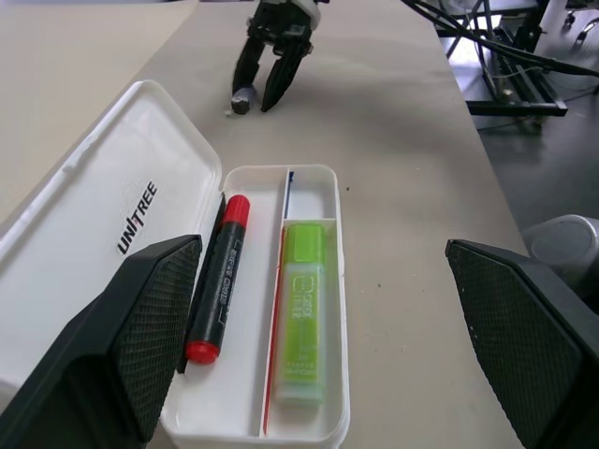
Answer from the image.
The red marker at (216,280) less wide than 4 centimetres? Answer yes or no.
Yes.
